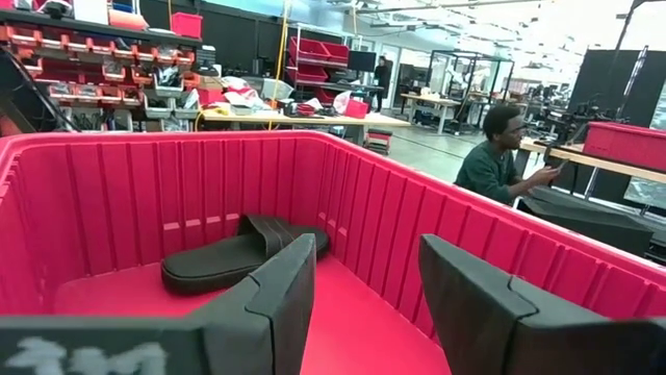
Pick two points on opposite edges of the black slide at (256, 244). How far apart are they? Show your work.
Physical span ~ 24.8 cm
Opposite edges: (162, 275), (309, 227)
Span in the image = sqrt((309 - 162)**2 + (275 - 227)**2) = 155 px
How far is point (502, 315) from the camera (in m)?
0.061
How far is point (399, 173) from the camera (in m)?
0.435
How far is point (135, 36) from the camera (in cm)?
176.4
